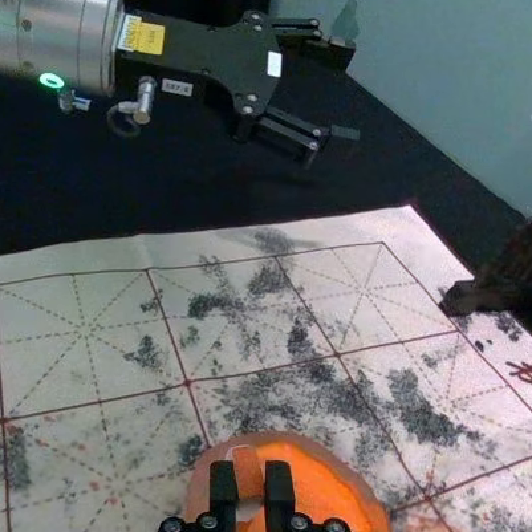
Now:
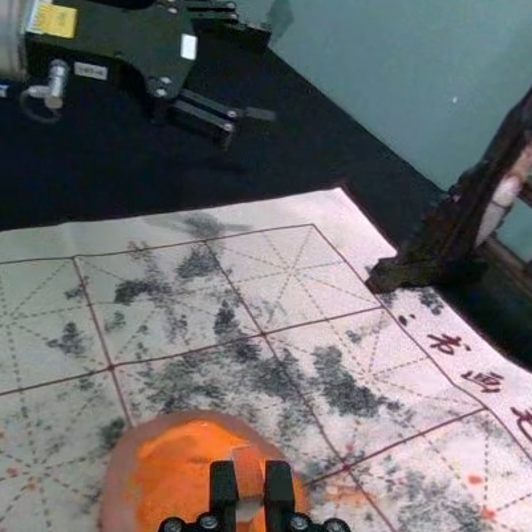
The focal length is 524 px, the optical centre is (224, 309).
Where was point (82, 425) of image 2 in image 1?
[161, 440]
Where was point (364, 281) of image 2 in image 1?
[437, 304]
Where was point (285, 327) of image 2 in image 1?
[359, 348]
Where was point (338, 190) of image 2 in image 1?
[409, 208]
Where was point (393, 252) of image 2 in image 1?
[470, 275]
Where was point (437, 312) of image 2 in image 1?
[515, 338]
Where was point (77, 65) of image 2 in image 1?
[165, 82]
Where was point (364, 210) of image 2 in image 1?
[435, 229]
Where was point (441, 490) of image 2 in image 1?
[530, 529]
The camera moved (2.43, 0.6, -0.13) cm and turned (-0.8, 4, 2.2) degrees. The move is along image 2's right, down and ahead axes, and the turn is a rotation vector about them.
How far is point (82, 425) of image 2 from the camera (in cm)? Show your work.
In image 1: (161, 440)
Lens distortion: small
Without the rotation = (161, 440) rotated by (0.8, -4, -2.2) degrees = (129, 437)
Parallax in x = 129 − 82 = 47 px
Pixels from centre = 129 − 224 = -95 px
Depth = (focal length × move right − pixels from centre × move ahead) / parallax = (524 × 2.43 − (-95) × (-0.13)) / 47 = (1273.32 − 12.35) / 47 = 1260.97 / 47 = 26.8 cm
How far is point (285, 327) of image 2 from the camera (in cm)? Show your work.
In image 1: (359, 348)
Lens distortion: small
Without the rotation = (359, 348) rotated by (0.8, -4, -2.2) degrees = (322, 336)
Parallax in x = 322 − 285 = 37 px
Pixels from centre = 322 − 224 = 98 px
Depth = (focal length × move right − pixels from centre × move ahead) / parallax = (524 × 2.43 − 98 × (-0.13)) / 37 = (1273.32 − (-12.74)) / 37 = 1286.06 / 37 = 34.8 cm
